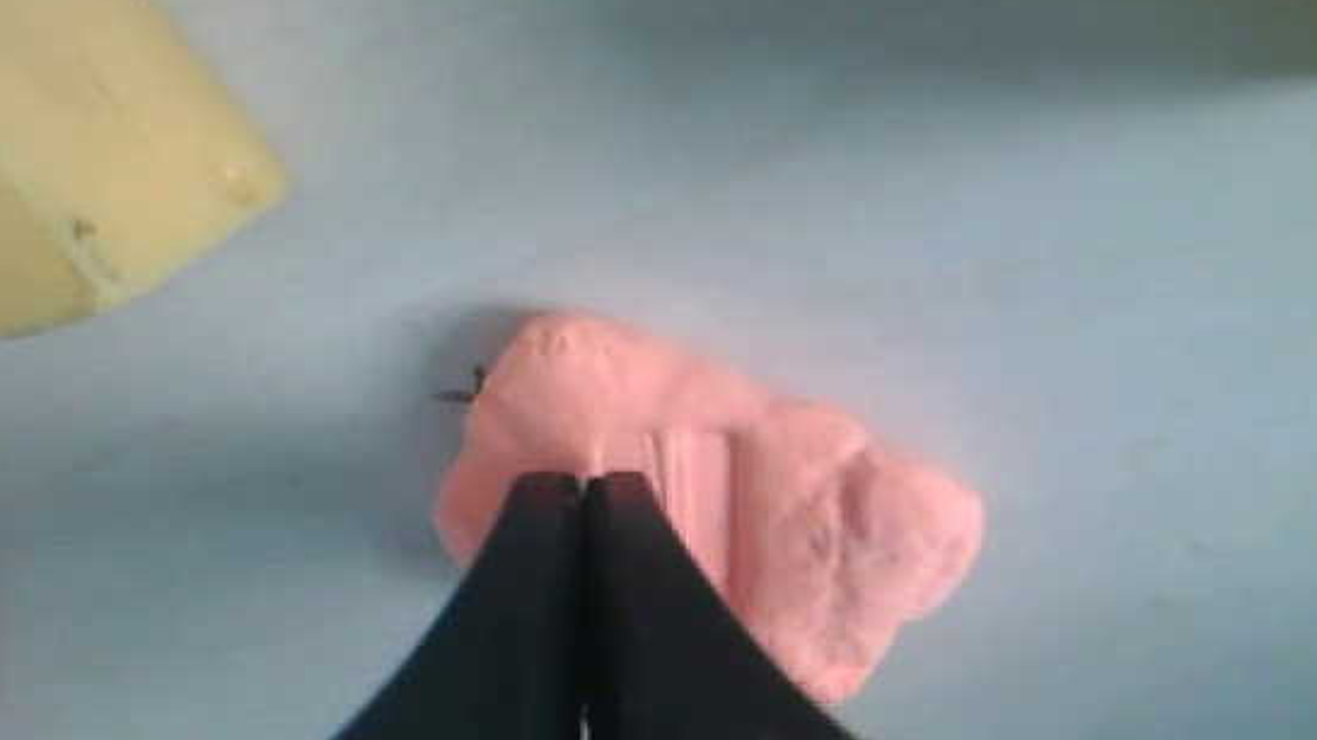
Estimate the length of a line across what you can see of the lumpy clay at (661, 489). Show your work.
Actual size: about 5.7 cm
Edge pixels: (468, 416), (945, 597)
Apparent size = sqrt((945 - 468)^2 + (597 - 416)^2) = 510 px
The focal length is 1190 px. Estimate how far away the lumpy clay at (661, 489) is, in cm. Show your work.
Distance from the camera = focal length * actual size / apparent size = 1190 * 5.7 / 510 = 13.3 cm
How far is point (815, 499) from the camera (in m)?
0.129
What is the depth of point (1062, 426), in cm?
13.5
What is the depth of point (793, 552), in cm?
12.9
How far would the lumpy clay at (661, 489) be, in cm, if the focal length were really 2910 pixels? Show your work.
Distance from the camera = focal length * actual size / apparent size = 2910 * 5.7 / 510 = 32.5 cm
